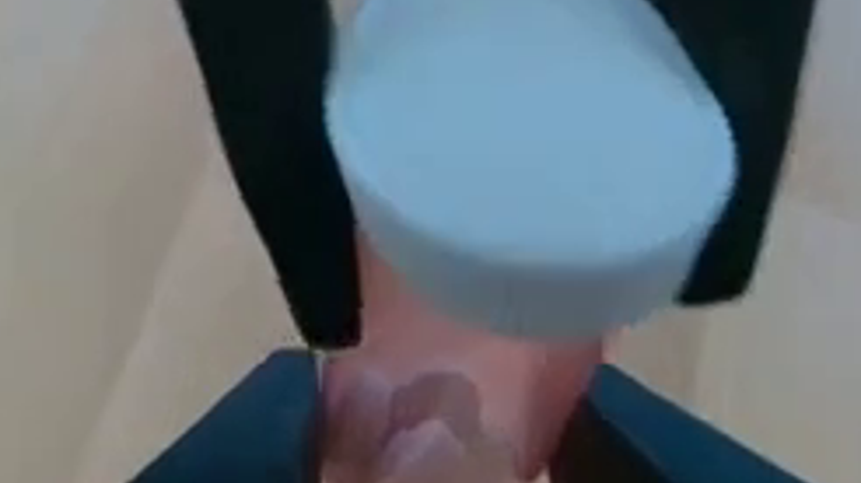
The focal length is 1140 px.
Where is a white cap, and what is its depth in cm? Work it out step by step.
Pixel: (526, 120)
Opposite edges: (399, 268), (652, 16)
Span in pixels = sqrt((652 - 399)^2 + (268 - 16)^2) = 357 px
Actual span ≈ 2.8 cm
Distance = focal length * actual span / span in pixels = 1140 * 2.8 / 357 = 8.9 cm
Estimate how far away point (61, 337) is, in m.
0.30
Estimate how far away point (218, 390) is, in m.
0.29
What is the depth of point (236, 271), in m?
0.31
